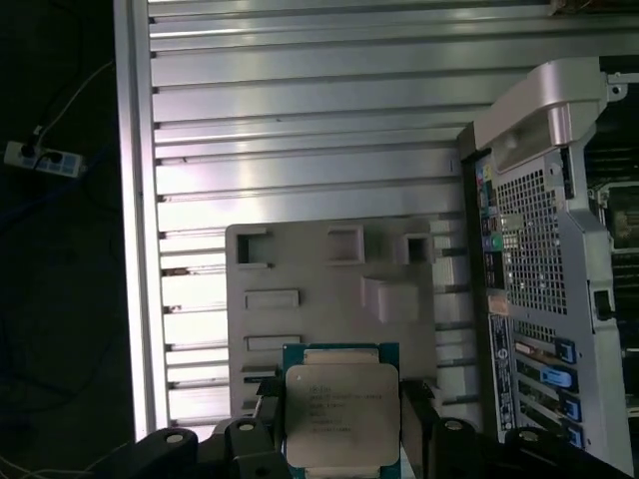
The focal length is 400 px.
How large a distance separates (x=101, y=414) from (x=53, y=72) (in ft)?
3.578

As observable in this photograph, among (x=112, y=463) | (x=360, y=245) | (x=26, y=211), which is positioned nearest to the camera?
(x=112, y=463)

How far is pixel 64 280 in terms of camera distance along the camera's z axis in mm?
1207

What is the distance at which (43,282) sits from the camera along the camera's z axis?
47.38 inches

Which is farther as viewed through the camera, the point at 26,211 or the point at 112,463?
the point at 26,211

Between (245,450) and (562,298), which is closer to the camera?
(245,450)

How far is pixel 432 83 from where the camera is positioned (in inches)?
17.12

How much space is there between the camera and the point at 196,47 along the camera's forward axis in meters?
0.432

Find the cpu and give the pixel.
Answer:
(341, 414)

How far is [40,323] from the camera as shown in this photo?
3.935ft

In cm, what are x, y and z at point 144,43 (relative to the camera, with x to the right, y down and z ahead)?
(-19.2, -22.1, 42.9)

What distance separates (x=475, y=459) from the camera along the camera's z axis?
9.3 cm

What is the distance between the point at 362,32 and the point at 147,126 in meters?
0.258

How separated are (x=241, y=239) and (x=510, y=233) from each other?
25.3cm

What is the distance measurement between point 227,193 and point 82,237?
101.3cm

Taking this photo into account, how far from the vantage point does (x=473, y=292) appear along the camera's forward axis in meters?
0.411

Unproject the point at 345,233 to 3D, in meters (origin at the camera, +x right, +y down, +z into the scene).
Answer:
(0.027, -0.012, 0.407)

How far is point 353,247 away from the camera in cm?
41.6
